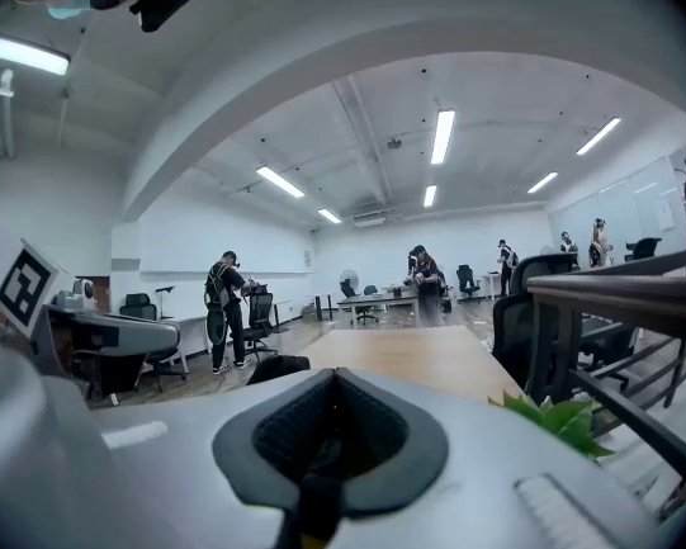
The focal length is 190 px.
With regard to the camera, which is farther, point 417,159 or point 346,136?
point 417,159

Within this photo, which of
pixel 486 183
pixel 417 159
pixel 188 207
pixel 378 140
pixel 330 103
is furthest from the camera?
pixel 486 183

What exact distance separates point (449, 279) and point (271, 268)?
5.309m

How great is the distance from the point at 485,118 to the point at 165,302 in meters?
6.360

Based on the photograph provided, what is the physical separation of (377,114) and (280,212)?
3308 millimetres

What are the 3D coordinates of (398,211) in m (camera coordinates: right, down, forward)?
(1.774, -2.003, 5.779)

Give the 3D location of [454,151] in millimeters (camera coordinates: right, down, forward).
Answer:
(2548, -2772, 3559)

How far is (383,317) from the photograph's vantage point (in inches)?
194.11

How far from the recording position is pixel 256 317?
113.08 inches

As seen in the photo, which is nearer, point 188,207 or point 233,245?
point 188,207

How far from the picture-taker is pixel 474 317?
3726 mm

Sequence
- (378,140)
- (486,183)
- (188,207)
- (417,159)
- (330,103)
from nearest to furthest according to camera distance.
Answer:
(330,103), (188,207), (378,140), (417,159), (486,183)

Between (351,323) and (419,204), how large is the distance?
4168 millimetres

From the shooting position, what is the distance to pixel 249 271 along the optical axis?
12.985 ft

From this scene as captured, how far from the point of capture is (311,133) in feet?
8.773

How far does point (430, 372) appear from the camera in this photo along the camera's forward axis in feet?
1.873

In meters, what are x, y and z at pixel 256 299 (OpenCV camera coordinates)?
(-1.388, 0.412, 2.902)

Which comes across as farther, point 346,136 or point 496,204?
point 496,204

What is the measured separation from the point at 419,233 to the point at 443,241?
80.4 cm

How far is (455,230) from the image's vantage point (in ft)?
18.077

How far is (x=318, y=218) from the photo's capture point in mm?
5996

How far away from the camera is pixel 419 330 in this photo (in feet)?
3.443

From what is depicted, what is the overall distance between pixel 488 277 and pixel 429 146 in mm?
4322
